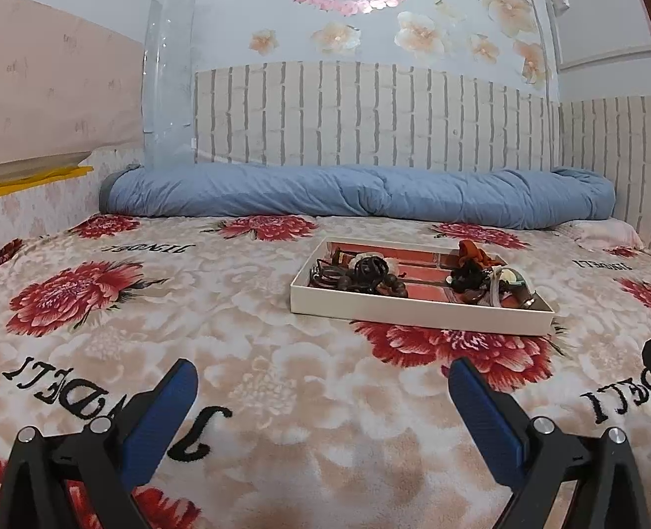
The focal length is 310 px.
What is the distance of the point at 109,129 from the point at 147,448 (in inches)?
50.72

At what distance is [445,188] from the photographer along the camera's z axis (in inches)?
35.93

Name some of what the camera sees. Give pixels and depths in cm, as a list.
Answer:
- floral blanket (271, 406): 21.7 cm

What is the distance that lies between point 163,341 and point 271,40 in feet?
4.434

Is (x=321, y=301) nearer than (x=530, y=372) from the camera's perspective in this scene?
No

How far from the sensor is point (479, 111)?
3.849 feet

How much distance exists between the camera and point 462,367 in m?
0.103

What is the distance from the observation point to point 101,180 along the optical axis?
893 mm

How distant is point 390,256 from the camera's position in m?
0.551

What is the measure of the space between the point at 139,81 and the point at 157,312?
4.217ft

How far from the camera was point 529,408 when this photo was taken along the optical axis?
20.1cm

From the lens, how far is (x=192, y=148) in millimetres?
1244

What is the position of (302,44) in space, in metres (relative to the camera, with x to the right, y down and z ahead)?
(-0.096, -0.972, 1.099)

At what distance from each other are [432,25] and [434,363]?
1.487 metres

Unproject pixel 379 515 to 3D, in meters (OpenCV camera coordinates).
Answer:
(0.031, 0.142, 0.128)

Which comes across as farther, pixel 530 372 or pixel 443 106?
pixel 443 106

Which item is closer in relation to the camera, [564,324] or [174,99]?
[564,324]

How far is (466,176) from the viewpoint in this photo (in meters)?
0.977
